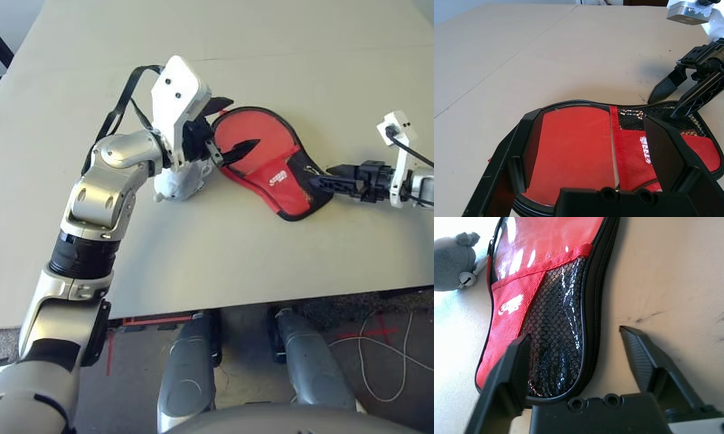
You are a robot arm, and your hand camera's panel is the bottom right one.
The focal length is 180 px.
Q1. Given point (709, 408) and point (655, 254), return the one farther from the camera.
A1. point (655, 254)

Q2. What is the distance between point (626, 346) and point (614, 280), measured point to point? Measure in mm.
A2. 63

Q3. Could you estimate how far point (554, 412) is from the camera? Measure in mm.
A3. 63

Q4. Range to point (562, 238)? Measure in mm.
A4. 183

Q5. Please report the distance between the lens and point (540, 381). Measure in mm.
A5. 133

